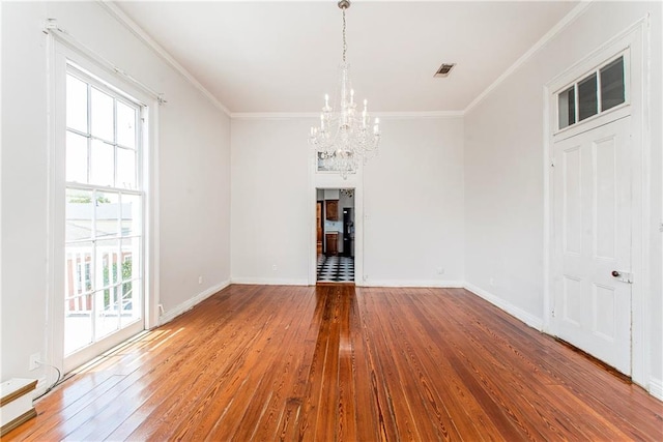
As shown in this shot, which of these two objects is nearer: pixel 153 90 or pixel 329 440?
pixel 329 440

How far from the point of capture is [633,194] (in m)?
2.26

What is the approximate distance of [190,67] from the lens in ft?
12.5

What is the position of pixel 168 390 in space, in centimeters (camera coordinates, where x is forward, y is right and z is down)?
(211, -120, 125)

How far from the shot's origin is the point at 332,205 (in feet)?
35.5

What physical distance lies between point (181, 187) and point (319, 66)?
95.9 inches

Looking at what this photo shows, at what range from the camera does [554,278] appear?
311cm

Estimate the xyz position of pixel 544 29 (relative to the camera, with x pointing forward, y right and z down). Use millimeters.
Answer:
(3018, 2237, -2014)

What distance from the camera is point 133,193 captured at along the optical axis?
121 inches

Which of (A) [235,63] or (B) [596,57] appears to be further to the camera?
(A) [235,63]

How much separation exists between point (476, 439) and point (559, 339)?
82.2 inches

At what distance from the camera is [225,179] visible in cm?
532

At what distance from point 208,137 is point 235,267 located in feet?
8.10

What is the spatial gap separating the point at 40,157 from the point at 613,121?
4.51 metres

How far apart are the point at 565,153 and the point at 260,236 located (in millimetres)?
4726

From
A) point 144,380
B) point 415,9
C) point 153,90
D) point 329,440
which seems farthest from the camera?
point 153,90

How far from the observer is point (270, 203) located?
5590 millimetres

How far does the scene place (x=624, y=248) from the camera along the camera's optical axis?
2.34 m

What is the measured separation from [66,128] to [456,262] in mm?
5628

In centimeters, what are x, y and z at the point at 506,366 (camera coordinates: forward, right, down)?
(246, 150, 125)

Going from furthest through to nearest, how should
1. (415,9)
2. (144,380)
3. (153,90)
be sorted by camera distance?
1. (153,90)
2. (415,9)
3. (144,380)

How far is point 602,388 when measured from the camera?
7.04 feet

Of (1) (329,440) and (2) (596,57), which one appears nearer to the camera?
(1) (329,440)
